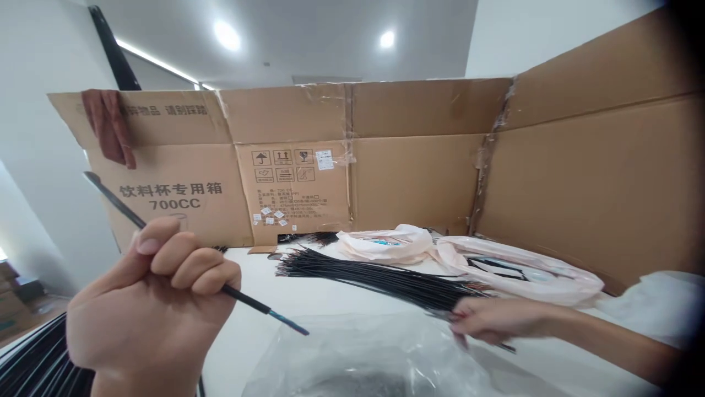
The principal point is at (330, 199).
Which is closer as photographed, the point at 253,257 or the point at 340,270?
the point at 340,270

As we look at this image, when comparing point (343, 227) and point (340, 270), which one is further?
point (343, 227)

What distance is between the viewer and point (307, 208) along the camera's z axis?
65.1 centimetres

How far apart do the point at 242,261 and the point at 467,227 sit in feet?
2.91

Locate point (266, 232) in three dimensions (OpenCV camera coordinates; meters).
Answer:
(-0.247, 0.172, 0.676)

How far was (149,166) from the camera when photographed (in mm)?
583

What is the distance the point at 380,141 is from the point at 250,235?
2.184ft

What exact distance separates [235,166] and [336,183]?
0.36m

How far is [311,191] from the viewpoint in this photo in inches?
24.85

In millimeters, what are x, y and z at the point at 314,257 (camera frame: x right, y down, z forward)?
(-50, 244, 543)

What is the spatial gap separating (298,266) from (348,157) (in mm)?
483

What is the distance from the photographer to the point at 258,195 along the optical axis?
24.90 inches

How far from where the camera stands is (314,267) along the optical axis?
0.50 m

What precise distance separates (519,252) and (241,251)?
0.89 meters

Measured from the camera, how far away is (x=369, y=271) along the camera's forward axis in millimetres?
462

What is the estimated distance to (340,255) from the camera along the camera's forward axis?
587 mm

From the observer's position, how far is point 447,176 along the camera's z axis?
2.167ft

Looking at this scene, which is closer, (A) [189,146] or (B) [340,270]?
(B) [340,270]

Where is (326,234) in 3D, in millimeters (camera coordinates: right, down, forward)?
(-17, 205, 749)

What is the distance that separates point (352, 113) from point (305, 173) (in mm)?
290

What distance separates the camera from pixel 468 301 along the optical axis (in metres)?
0.26
